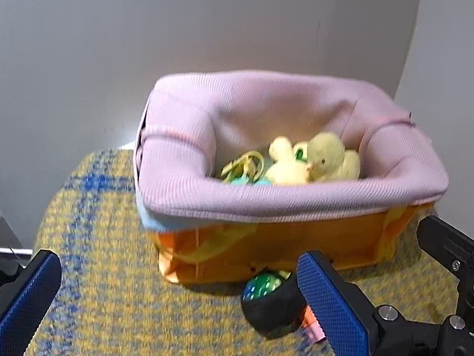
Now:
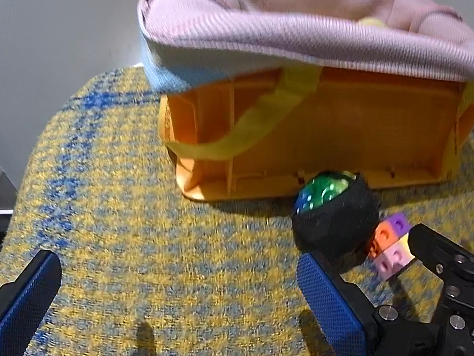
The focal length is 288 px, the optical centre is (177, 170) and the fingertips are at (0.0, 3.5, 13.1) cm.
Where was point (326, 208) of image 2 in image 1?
[261, 300]
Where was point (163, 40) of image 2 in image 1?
[150, 206]
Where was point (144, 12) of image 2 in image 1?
[138, 163]
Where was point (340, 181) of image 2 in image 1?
[275, 280]
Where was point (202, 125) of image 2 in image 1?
[177, 243]
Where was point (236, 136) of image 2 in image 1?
[200, 252]
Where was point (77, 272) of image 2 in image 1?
[86, 330]
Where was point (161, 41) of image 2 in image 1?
[149, 206]
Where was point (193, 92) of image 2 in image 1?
[171, 233]
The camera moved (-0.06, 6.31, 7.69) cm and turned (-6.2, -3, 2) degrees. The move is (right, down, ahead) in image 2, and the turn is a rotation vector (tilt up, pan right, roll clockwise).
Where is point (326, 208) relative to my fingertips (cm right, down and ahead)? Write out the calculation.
Same point in image 1: (261, 300)
Lens distortion: too large to triangulate
Estimated depth: about 15.8 cm
Right of the camera: about 9.1 cm
Down from the camera: about 2.3 cm
Offset = (right, down, depth) - fingertips = (9.1, 2.3, 15.8) - (0.0, 3.5, 13.1) = (9.1, -1.2, 2.7) cm
Would the fingertips close on that exact spot? no
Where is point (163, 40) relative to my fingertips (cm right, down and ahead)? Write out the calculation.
Same point in image 1: (150, 206)
Lens distortion: too large to triangulate
Estimated depth: about 12.3 cm
Right of the camera: about -0.6 cm
Down from the camera: about -6.0 cm
Offset = (right, down, depth) - fingertips = (-0.6, -6.0, 12.3) - (0.0, 3.5, 13.1) = (-0.6, -9.5, -0.8) cm
Would the fingertips close on that exact spot? no
